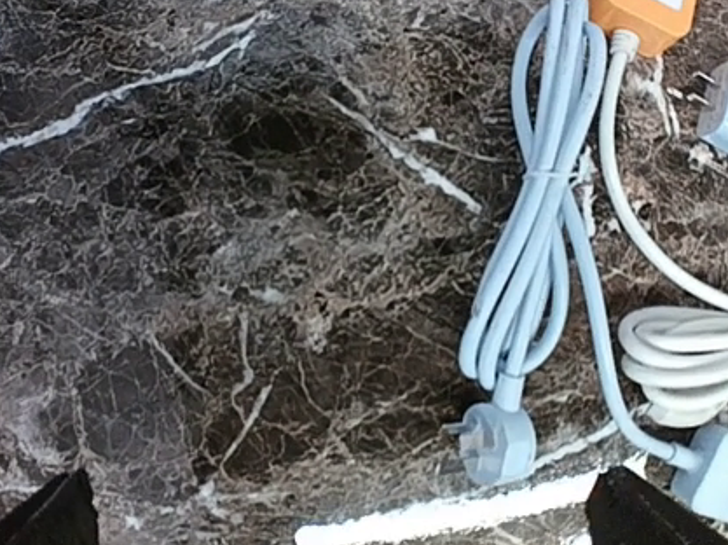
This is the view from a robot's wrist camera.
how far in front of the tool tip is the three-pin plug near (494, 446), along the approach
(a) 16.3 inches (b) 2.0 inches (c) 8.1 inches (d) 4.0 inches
d
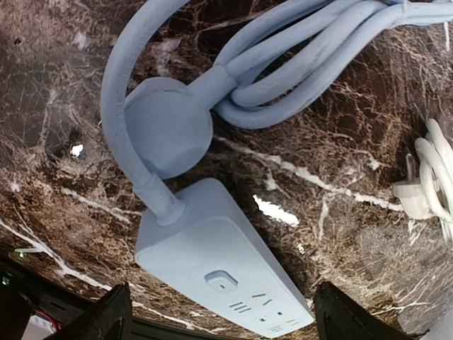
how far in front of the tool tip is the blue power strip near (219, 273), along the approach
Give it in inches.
0.3 inches
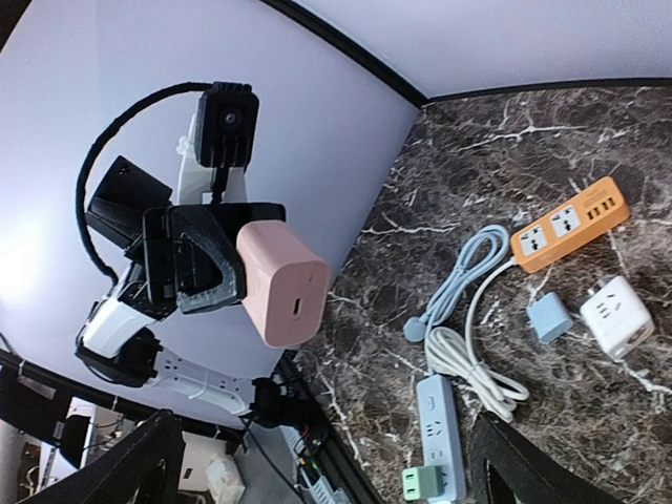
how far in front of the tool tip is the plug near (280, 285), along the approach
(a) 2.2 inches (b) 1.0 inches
a
